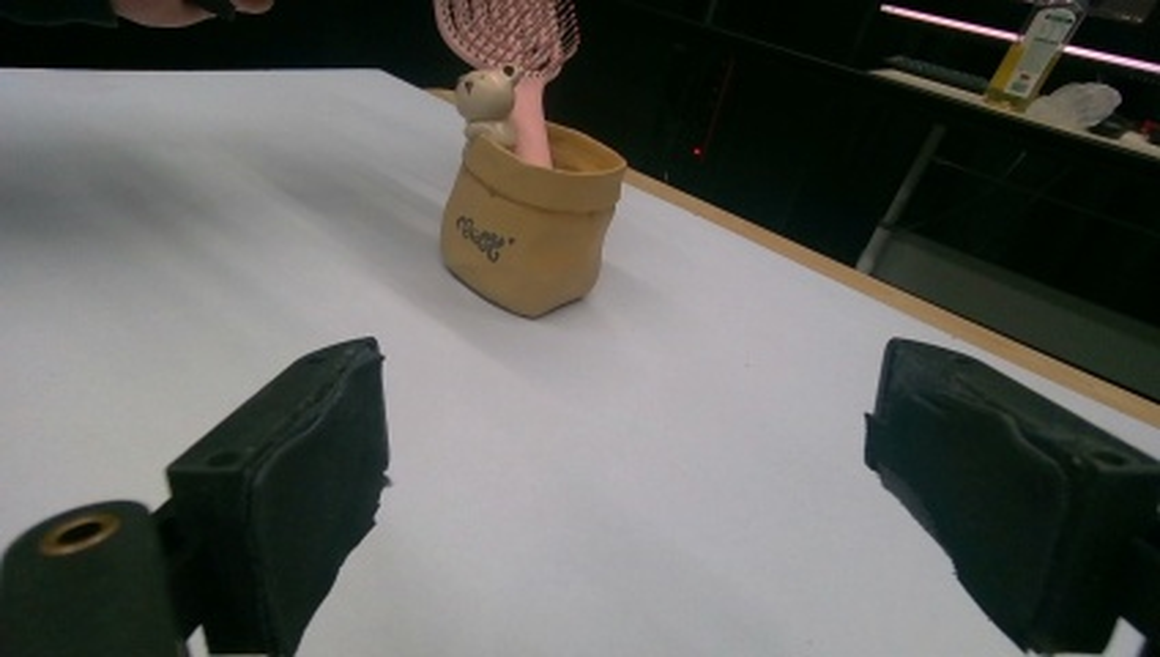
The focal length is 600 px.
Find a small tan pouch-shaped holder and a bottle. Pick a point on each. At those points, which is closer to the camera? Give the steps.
Small tan pouch-shaped holder: pixel (526, 212), depth ≈ 26.6 cm
Bottle: pixel (1024, 75), depth ≈ 104.1 cm
Comparison: 26.6 < 104.1
Answer: small tan pouch-shaped holder
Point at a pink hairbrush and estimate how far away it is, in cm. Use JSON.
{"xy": [521, 34], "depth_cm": 30.2}
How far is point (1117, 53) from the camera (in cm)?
121.4
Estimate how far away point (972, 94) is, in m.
1.18
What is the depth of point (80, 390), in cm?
19.9
